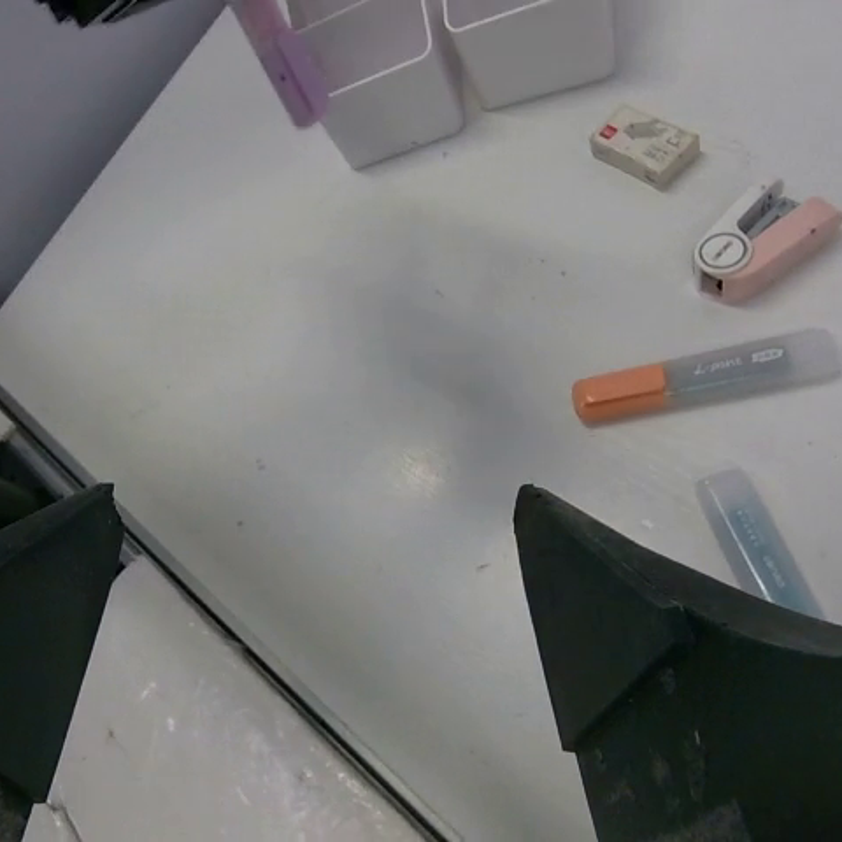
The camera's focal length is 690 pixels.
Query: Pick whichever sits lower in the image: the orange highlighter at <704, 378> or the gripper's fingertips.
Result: the gripper's fingertips
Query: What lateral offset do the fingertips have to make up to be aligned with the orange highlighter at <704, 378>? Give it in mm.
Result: 181 millimetres to the right
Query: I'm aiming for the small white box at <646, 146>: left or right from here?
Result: right
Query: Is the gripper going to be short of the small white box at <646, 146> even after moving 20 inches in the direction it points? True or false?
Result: false
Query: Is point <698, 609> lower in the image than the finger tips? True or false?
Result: true
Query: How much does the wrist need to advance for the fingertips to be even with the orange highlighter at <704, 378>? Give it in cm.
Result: approximately 14.8 centimetres
